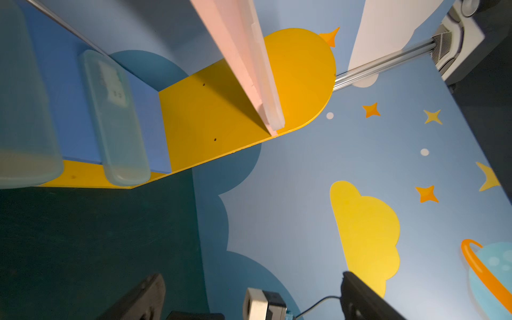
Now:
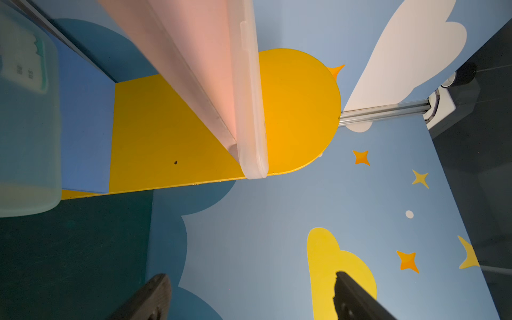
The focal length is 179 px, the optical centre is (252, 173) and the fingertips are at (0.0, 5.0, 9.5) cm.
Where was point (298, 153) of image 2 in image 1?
[306, 109]
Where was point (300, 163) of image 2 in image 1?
[309, 116]
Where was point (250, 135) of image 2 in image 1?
[269, 95]
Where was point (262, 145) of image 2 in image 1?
[278, 102]
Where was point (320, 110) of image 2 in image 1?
[319, 71]
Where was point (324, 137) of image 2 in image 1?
[325, 90]
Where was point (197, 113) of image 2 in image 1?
[241, 83]
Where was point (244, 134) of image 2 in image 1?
[265, 95]
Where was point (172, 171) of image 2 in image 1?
[214, 146]
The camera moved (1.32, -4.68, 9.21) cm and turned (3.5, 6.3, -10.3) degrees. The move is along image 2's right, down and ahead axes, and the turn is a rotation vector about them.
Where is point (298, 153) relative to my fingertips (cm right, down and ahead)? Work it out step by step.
Match in image 1: (306, 109)
Lens distortion: small, but non-square pixels can throw off triangulation
Depth by eye ≈ 26.8 cm
Right of the camera ≈ 6.8 cm
Down from the camera ≈ -2.8 cm
Offset = (right, down, depth) - fingertips = (6.8, -2.8, 26.8) - (0.0, 5.0, 9.5) = (6.8, -7.8, 17.3) cm
Would the fingertips close on that exact spot? no
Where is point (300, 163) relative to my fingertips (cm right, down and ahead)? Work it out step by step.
Match in image 1: (309, 116)
Lens distortion: small, but non-square pixels can throw off triangulation
Depth by eye ≈ 26.6 cm
Right of the camera = (x - centre x) × depth / focal length = (300 - 252) × 26.6 / 179 = 7.1 cm
Down from the camera = (y - centre y) × depth / focal length = (163 - 173) × 26.6 / 179 = -1.5 cm
Offset = (right, down, depth) - fingertips = (7.1, -1.5, 26.6) - (0.0, 5.0, 9.5) = (7.1, -6.5, 17.1) cm
Would the fingertips close on that exact spot? no
